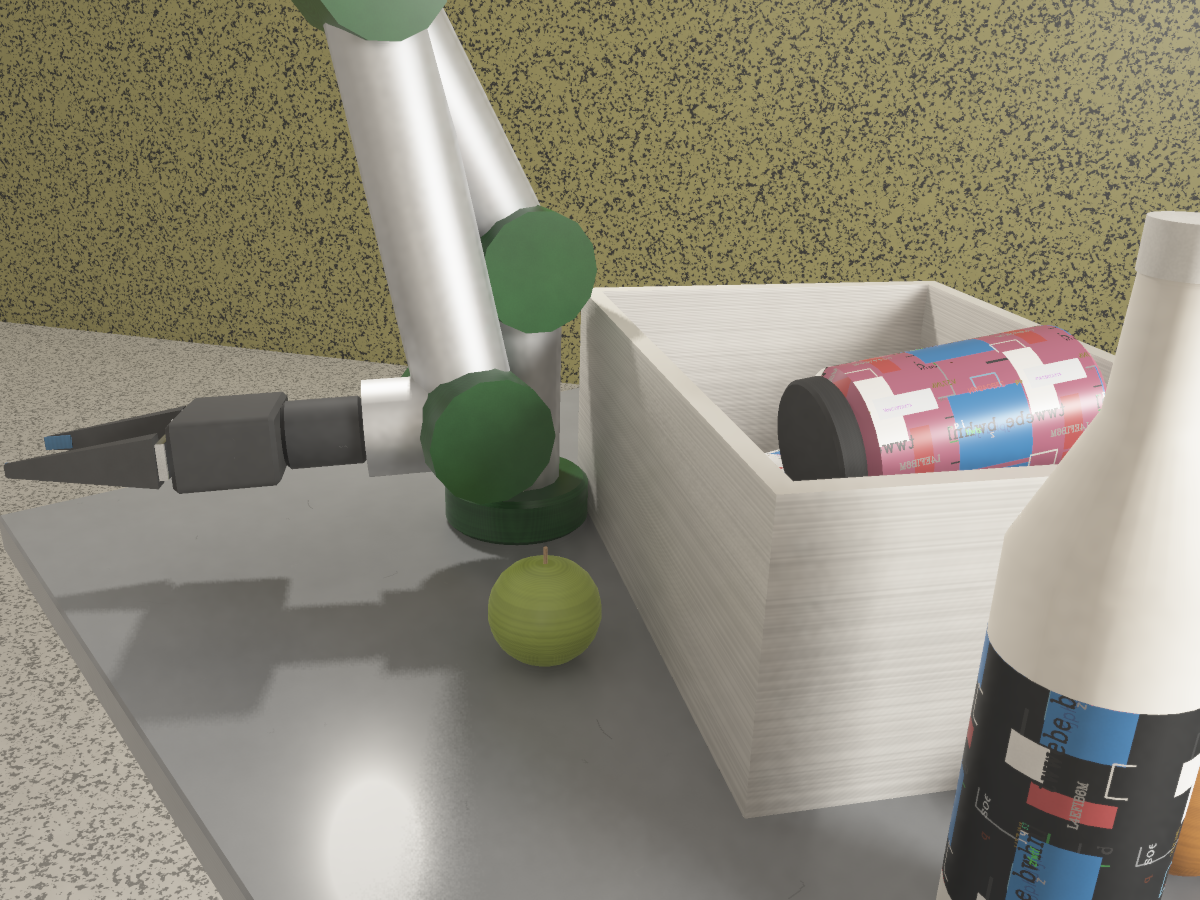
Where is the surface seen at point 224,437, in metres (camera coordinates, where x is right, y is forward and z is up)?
(-0.225, 0.624, 0.007)

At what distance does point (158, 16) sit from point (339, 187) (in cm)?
78.5

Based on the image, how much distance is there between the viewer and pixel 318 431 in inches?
26.00

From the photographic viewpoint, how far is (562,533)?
0.77 meters

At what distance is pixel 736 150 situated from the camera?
9.923ft

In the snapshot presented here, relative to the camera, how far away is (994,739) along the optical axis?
0.37 metres

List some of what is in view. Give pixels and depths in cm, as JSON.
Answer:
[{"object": "jar", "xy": [943, 408], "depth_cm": 51.2}]

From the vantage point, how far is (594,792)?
20.29 inches

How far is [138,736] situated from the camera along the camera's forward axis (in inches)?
21.75

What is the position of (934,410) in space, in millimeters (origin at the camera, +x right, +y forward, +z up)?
(164, 511, 19)

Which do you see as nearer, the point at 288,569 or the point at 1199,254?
the point at 1199,254

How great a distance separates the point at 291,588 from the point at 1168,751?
0.53 meters

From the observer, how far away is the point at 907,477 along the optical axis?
1.515 feet

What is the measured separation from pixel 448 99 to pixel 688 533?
31.3cm

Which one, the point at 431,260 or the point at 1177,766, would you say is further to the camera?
the point at 431,260

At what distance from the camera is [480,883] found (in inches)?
18.01

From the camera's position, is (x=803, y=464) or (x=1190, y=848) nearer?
(x=1190, y=848)

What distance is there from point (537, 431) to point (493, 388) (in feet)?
0.14
